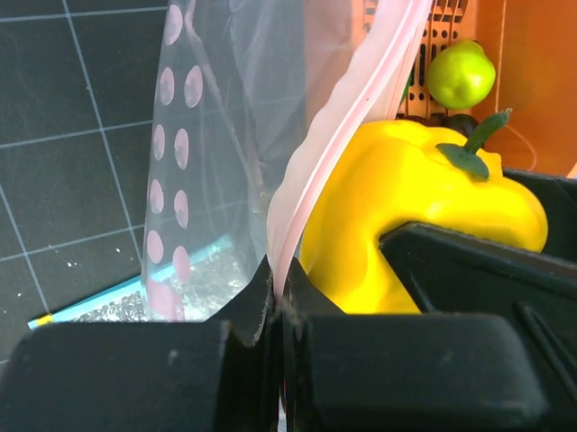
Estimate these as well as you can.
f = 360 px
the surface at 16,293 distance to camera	364 millimeters
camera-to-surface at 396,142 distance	113 millimeters
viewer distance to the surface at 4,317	365 millimeters
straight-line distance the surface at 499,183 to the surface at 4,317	457 millimeters
